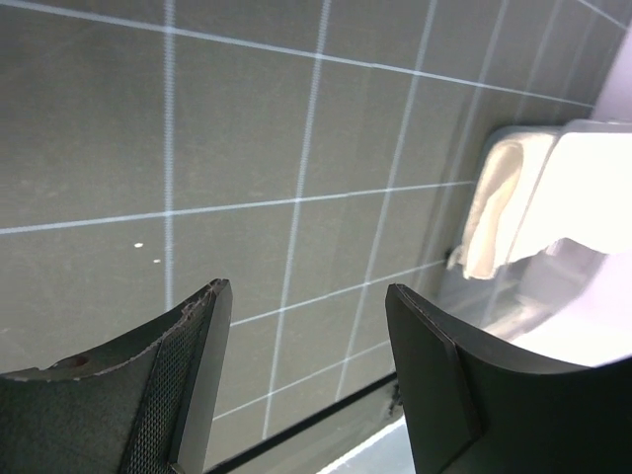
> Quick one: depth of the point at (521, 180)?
It's about 41.7 cm away.
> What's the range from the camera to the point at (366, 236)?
39.1 cm, roughly.
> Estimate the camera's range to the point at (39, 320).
23.2 cm, roughly.
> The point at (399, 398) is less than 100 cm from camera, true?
yes
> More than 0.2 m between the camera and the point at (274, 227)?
yes
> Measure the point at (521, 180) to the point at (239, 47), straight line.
approx 32.8 cm
